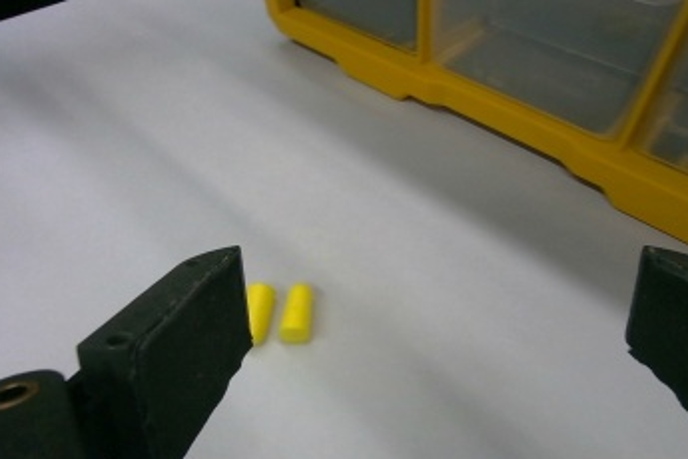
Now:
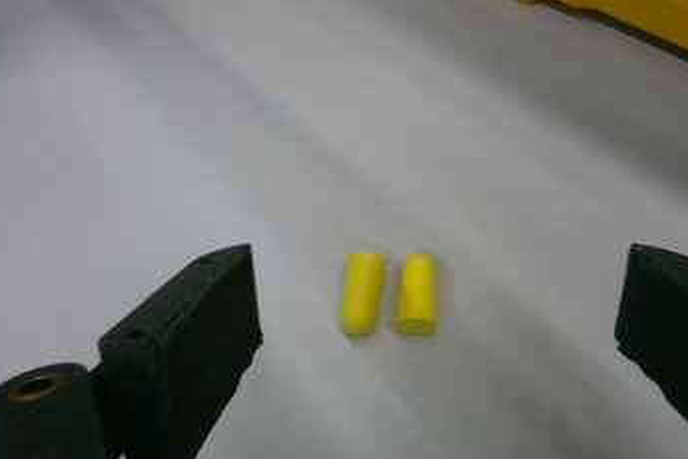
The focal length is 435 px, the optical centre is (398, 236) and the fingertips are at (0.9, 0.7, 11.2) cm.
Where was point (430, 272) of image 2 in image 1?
[307, 296]
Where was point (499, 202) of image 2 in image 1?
[367, 246]
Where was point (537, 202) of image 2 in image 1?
[396, 245]
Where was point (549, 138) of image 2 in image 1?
[409, 199]
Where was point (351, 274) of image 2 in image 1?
[247, 300]
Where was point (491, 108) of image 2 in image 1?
[366, 177]
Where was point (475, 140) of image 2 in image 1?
[353, 201]
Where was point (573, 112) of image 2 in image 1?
[428, 180]
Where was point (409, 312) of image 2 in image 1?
[289, 324]
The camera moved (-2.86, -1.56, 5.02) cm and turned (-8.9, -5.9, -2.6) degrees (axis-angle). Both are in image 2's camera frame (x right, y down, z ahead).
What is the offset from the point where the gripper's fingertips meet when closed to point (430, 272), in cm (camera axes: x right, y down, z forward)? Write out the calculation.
Match in image 1: (307, 296)
Lens distortion: small
Without the rotation = (307, 296) rotated by (8.9, 5.9, 2.6) degrees = (353, 225)
Parallax in x = 353 − 430 = -77 px
Pixels from centre = 353 − 398 = -45 px
Depth = (focal length × move right − pixels from centre × move ahead) / parallax = (435 × (-2.86) − (-45) × 5.02) / (-77) = (-1244.1 − (-225.9)) / (-77) = -1018.2 / (-77) = 13.2 cm
Right of the camera = (x − centre x) × depth / focal length = (430 − 398) × 13.2 / 435 = 1.0 cm
Down from the camera = (y − centre y) × depth / focal length = (272 − 236) × 13.2 / 435 = 1.1 cm
Offset = (right, down, depth) − fingertips = (1.0, 1.1, 13.2) − (0.9, 0.7, 11.2) = (0.1, 0.4, 2.0) cm
Between the fingers? no
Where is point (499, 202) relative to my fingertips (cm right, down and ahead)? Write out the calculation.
Match in image 1: (367, 246)
Lens distortion: small
Without the rotation = (367, 246) rotated by (8.9, 5.9, 2.6) degrees = (413, 178)
Parallax in x = 413 − 499 = -86 px
Pixels from centre = 413 − 398 = 15 px
Depth = (focal length × move right − pixels from centre × move ahead) / parallax = (435 × (-2.86) − 15 × 5.02) / (-86) = (-1244.1 − 75.3) / (-86) = -1319.4 / (-86) = 15.3 cm
Right of the camera = (x − centre x) × depth / focal length = (499 − 398) × 15.3 / 435 = 3.6 cm
Down from the camera = (y − centre y) × depth / focal length = (202 − 236) × 15.3 / 435 = -1.2 cm
Offset = (right, down, depth) − fingertips = (3.6, -1.2, 15.3) − (0.9, 0.7, 11.2) = (2.7, -1.9, 4.1) cm
Between the fingers? no
